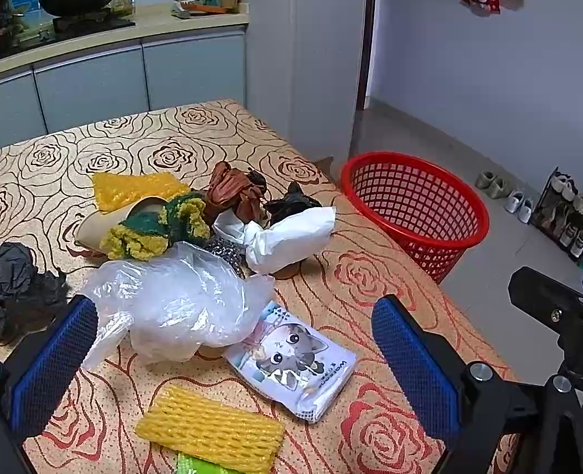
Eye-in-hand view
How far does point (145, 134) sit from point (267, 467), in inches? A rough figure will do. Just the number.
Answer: 19
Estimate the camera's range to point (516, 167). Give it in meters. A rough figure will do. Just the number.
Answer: 1.70
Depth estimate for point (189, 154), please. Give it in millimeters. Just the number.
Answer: 431
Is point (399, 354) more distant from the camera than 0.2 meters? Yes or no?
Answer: No
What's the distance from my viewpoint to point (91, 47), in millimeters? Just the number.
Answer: 782
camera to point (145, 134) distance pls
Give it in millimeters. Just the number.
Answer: 472
